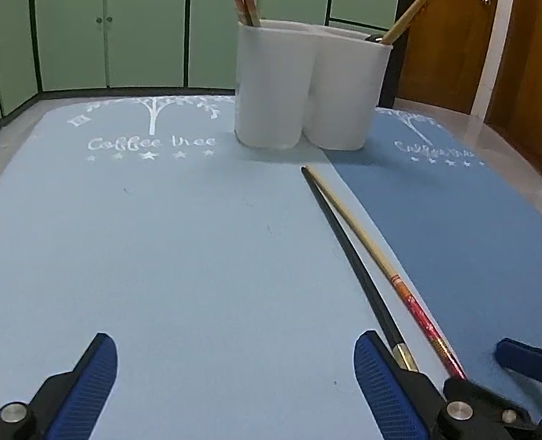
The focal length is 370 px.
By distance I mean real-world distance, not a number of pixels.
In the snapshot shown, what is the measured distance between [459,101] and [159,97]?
2.778m

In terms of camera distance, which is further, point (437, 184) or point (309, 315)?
point (437, 184)

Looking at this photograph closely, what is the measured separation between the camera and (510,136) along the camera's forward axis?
2317 millimetres

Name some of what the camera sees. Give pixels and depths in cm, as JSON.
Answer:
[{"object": "white two-cup holder", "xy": [310, 84], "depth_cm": 34.4}, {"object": "light blue mat", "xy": [127, 261], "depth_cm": 21.7}]

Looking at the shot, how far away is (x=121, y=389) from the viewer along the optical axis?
0.490 feet

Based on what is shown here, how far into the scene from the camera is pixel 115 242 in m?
0.230

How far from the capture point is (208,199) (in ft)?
0.924

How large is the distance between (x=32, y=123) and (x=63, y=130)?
5.362ft

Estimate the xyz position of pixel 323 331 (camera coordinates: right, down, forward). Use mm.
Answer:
(29, 60, 195)

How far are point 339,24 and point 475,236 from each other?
5.924ft

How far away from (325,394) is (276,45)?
0.896ft

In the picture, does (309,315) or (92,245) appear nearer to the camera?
(309,315)

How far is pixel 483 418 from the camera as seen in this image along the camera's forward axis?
65mm

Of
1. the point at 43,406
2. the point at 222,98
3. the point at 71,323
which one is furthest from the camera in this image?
the point at 222,98

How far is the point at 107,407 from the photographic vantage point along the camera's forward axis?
14.0 cm

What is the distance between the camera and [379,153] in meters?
0.393

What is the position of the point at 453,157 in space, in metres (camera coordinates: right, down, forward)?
(0.233, -0.080, 0.426)

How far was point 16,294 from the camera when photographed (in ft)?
0.591
